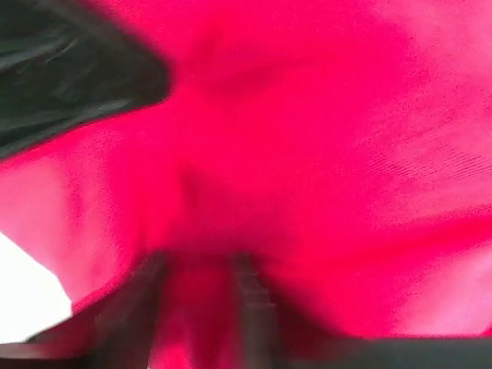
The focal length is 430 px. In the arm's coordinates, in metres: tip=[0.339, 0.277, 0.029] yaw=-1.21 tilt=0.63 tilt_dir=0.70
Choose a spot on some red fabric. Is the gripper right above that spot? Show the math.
Red fabric: at (358, 130)
Where the gripper would land: (198, 262)
Gap right in the image ~ 0.048 m
Gap up in the image ~ 0.049 m
Image right, in the arm's axes = (cos(yaw), sin(yaw)) = (cos(-1.21), sin(-1.21)) = (0.353, -0.936)
Image up, in the arm's axes = (-sin(yaw), cos(yaw)) = (0.936, 0.353)
Move = gap right * image right + gap up * image up = 0.048 * (0.353, -0.936) + 0.049 * (0.936, 0.353) = (0.063, -0.028) m
Goal = tip + move = (0.339, 0.277) + (0.063, -0.028) = (0.402, 0.249) m
Length of the move = sqrt(0.063**2 + (-0.028)**2) = 0.069 m
Lined up (within 0.02 m)? 0.069 >= 0.02, so no
